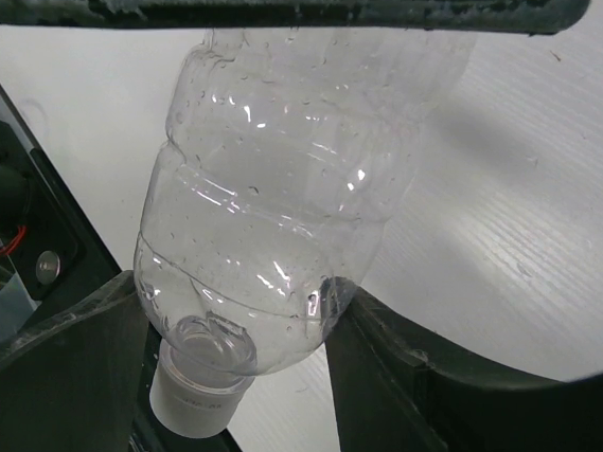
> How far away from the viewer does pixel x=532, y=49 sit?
11.1 inches.
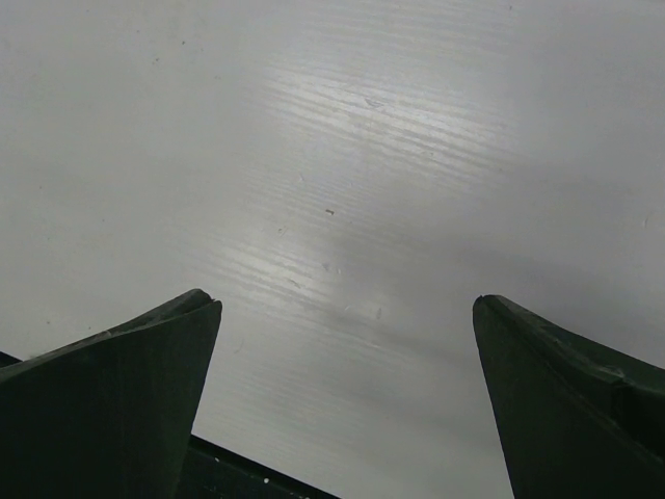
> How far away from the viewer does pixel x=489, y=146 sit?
8.0 inches.
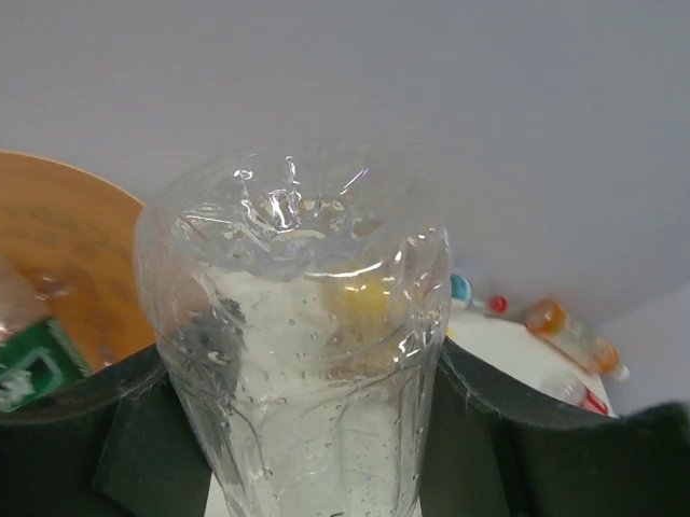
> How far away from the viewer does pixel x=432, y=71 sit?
17.6 inches.
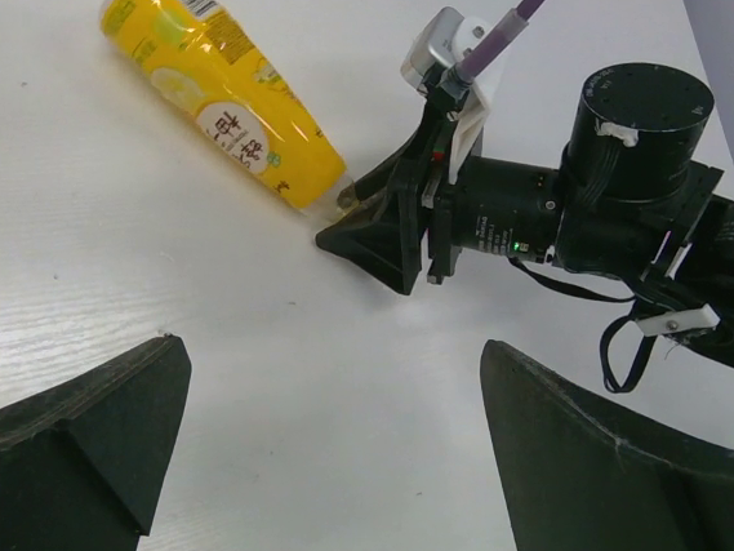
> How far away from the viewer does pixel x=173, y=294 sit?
14.2 inches.
